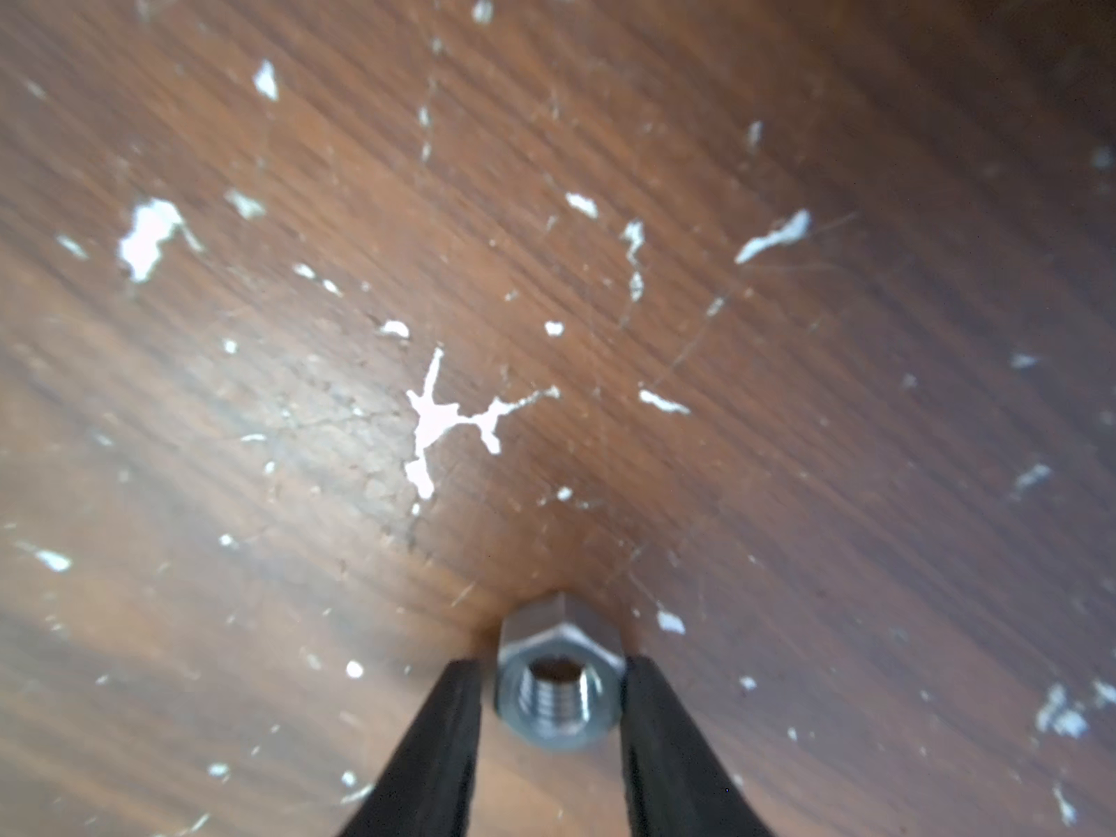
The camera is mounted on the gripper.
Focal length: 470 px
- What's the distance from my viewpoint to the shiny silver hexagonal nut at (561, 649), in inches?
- 3.5 inches
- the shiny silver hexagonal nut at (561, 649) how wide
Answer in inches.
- 0.9 inches
